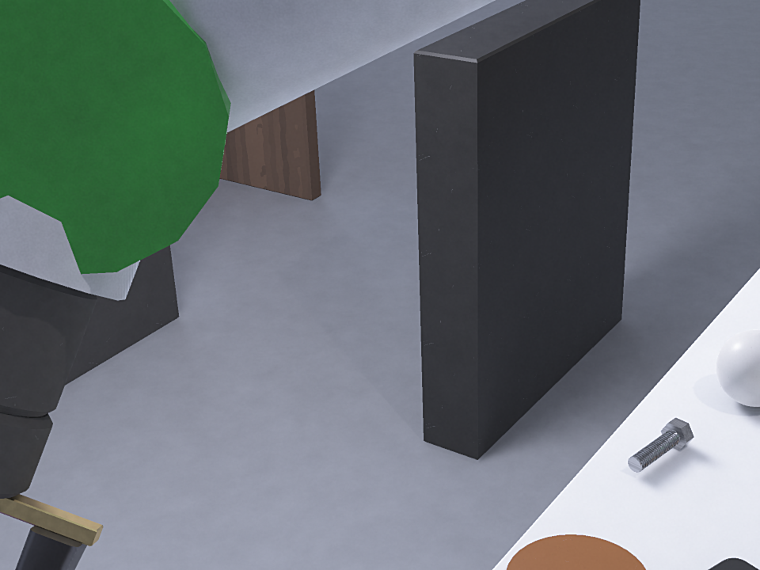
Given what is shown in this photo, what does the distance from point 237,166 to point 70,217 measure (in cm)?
296.2

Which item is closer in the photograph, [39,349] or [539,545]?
[39,349]

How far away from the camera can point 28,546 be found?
16.00 inches

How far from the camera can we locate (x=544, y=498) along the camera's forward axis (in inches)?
79.83

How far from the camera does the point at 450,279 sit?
2001mm

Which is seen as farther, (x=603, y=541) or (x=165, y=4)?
(x=603, y=541)

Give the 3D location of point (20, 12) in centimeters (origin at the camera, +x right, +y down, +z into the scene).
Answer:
(-10.5, -8.0, 35.5)

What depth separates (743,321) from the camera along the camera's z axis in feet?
3.33

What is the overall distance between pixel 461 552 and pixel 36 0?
5.427ft

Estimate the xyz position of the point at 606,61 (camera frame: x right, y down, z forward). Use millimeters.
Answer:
(410, -404, 2193)

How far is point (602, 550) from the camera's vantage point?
755 millimetres

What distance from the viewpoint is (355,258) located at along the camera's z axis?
2886 mm

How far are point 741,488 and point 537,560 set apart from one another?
16.1cm

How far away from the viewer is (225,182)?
3353 millimetres

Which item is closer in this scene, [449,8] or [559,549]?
[449,8]

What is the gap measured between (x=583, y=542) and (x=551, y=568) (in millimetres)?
32

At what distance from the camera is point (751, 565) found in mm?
731
